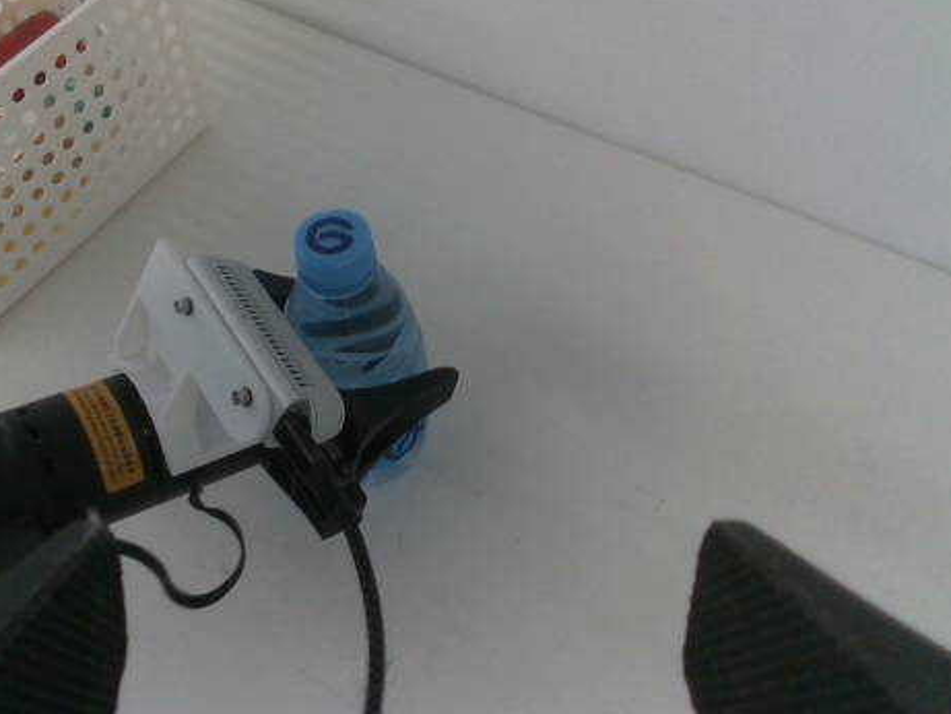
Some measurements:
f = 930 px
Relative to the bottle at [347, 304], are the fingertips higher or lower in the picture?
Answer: In the picture, the fingertips appear lower than the bottle at [347, 304].
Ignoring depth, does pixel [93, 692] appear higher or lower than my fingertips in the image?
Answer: Pixel [93, 692] is lower in the image.
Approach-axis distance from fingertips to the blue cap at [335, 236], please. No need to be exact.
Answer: The along-axis distance from the fingertips to the blue cap at [335, 236] works out to 10 inches.
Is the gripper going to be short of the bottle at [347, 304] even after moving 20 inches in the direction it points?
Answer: no
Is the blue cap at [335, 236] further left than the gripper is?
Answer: yes
